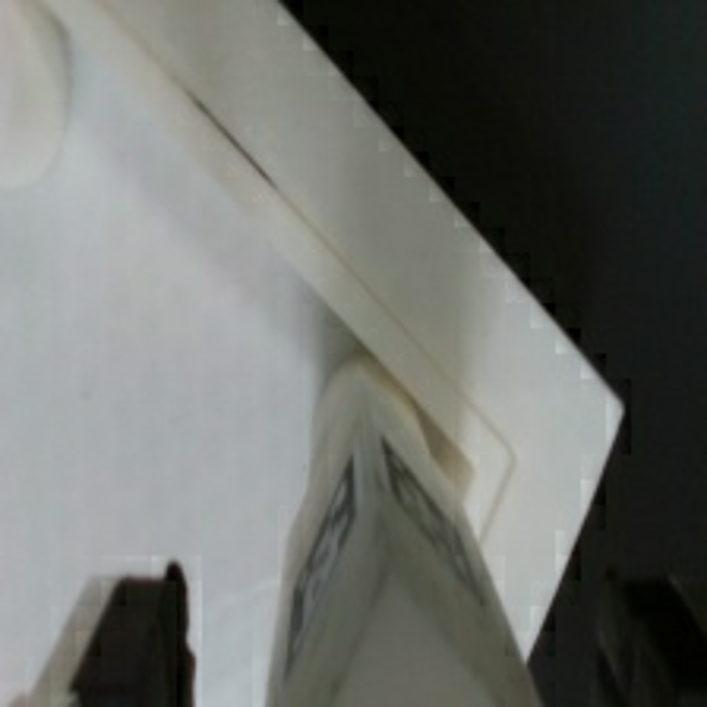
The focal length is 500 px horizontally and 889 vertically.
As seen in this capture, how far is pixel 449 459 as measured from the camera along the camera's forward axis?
0.126 metres

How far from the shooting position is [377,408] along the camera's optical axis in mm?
111

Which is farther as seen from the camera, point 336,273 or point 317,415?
point 317,415

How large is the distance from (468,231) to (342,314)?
0.105 ft

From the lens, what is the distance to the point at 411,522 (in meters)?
0.082

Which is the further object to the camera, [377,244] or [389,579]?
[377,244]

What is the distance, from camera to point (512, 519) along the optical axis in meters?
0.126

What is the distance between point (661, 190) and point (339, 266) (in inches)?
3.94

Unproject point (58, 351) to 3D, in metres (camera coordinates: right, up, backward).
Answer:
(-0.086, -0.001, -0.143)

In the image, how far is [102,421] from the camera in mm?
146

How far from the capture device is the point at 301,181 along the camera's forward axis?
11.6 cm

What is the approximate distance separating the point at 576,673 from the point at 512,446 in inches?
2.70

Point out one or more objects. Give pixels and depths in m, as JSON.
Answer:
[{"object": "leg", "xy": [396, 563], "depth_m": 0.066}, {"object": "tray", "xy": [190, 348], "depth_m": 0.145}]

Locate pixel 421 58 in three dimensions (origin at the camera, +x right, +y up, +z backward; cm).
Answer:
(1.8, 4.6, -14.1)

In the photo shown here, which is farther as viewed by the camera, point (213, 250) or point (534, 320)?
point (213, 250)

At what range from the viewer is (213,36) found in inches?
4.40

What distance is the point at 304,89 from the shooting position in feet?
0.373

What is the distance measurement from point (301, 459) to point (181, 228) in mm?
51
